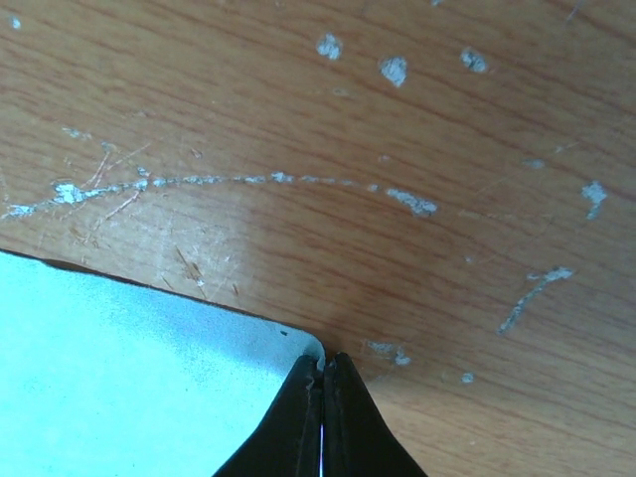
Point (362, 276) is less than 4 centimeters from camera, true? -> no
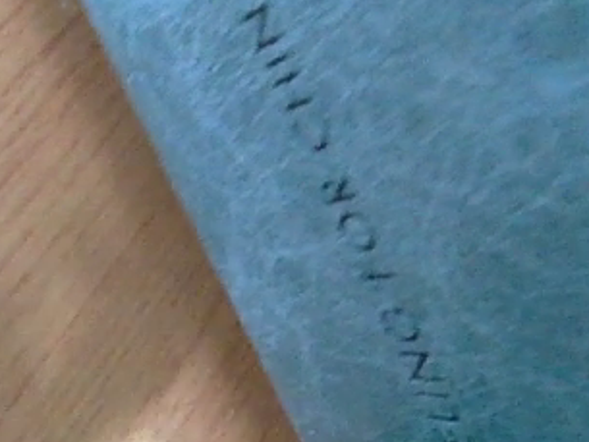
Point (122, 302) is less than 20 centimeters from camera, true? -> yes
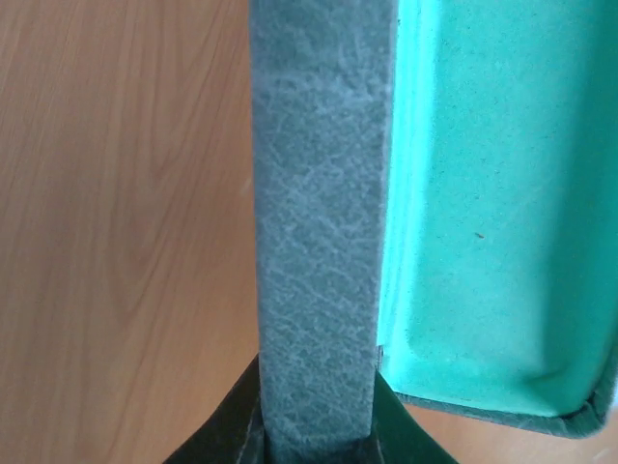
Point (74, 329) is less than 50 centimeters from camera, true? -> yes
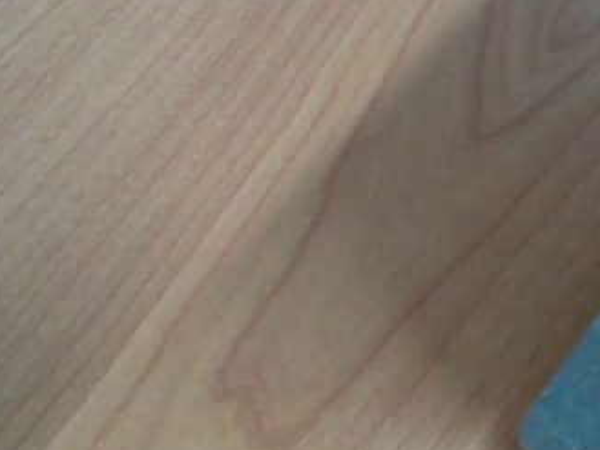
Point (575, 403) is less than 16 centimeters from camera, true? -> yes
